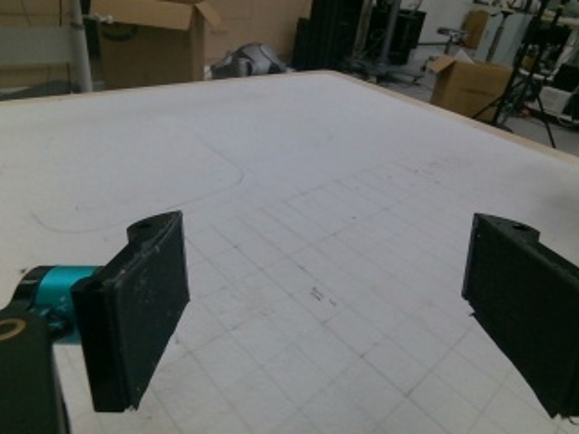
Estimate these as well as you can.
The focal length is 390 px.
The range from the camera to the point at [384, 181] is 0.327 m.
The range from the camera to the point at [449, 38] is 3.946 m.
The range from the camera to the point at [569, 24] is 3.229 m.
